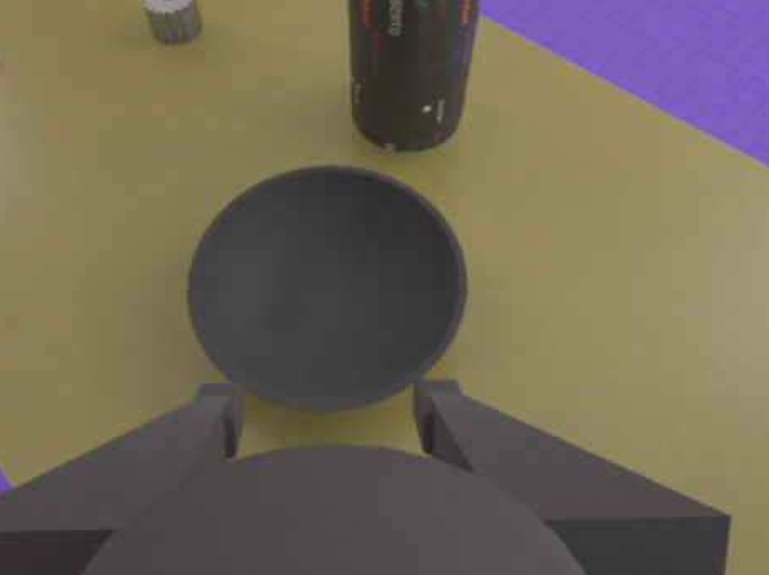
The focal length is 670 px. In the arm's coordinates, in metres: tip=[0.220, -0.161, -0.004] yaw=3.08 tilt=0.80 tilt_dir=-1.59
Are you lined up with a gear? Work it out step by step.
Gear: at (172, 12)
Going straight down, the gripper lands at: (341, 487)
Offset right in the picture ≈ -0.080 m
Offset up in the picture ≈ 0.229 m
Picture right, in the arm's axes = (cos(yaw), sin(yaw)) = (cos(3.08), sin(3.08)) = (-0.998, 0.062)
Picture up, in the arm's axes = (-sin(yaw), cos(yaw)) = (-0.062, -0.998)
Move = offset right · picture right + offset up · picture up = -0.080 · (-0.998, 0.062) + 0.229 · (-0.062, -0.998) = (0.066, -0.234) m
New position = tip + move = (0.220, -0.161) + (0.066, -0.234) = (0.286, -0.395) m
Length of the move = √(0.066² + (-0.234)²) = 0.243 m
Lined up (within 0.02 m)? 0.243 ≥ 0.02, so no
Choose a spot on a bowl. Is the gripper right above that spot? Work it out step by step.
Bowl: at (327, 289)
Going straight down, the gripper lands at: (341, 487)
Offset right in the picture ≈ -0.004 m
Offset up in the picture ≈ 0.075 m
Picture right, in the arm's axes = (cos(yaw), sin(yaw)) = (cos(3.08), sin(3.08)) = (-0.998, 0.062)
Picture up, in the arm's axes = (-sin(yaw), cos(yaw)) = (-0.062, -0.998)
Move = offset right · picture right + offset up · picture up = -0.004 · (-0.998, 0.062) + 0.075 · (-0.062, -0.998) = (-0.001, -0.075) m
New position = tip + move = (0.220, -0.161) + (-0.001, -0.075) = (0.219, -0.236) m
Length of the move = √((-0.001)² + (-0.075)²) = 0.075 m
Lined up (within 0.02 m)? 0.075 ≥ 0.02, so no
